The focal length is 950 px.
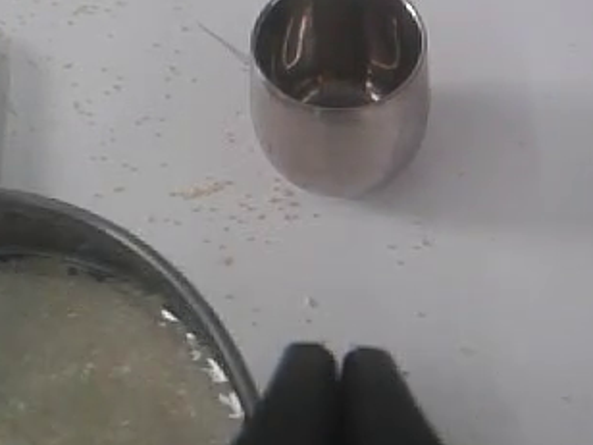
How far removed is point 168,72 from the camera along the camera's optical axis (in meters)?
0.46

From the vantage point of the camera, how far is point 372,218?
410mm

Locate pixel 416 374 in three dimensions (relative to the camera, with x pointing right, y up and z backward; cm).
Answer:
(4.8, -6.0, -37.6)

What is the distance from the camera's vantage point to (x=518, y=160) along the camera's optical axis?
0.42 metres

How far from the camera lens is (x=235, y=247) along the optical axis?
0.41 meters

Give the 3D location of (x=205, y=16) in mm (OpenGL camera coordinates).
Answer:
(-45, 103, -471)

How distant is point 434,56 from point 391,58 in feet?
0.22

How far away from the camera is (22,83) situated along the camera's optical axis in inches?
18.07

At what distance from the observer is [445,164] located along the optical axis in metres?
0.42

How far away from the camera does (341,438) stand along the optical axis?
0.10 metres

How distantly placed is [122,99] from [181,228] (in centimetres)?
7.7

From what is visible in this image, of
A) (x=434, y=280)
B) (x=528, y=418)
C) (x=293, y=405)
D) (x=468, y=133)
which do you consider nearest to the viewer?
(x=293, y=405)

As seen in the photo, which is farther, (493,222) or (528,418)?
(493,222)

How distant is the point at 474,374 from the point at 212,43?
0.20 metres

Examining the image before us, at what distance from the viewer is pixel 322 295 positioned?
0.40 m

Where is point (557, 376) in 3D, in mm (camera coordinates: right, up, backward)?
(102, -60, -371)

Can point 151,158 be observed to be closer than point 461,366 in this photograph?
No

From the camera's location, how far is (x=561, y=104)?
0.43 meters

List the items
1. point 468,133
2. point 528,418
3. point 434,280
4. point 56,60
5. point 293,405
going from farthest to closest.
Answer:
1. point 56,60
2. point 468,133
3. point 434,280
4. point 528,418
5. point 293,405

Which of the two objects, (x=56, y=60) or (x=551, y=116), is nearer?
(x=551, y=116)

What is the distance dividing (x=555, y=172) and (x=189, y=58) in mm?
181

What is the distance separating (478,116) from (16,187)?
8.31 inches

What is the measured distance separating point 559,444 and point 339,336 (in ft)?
0.31
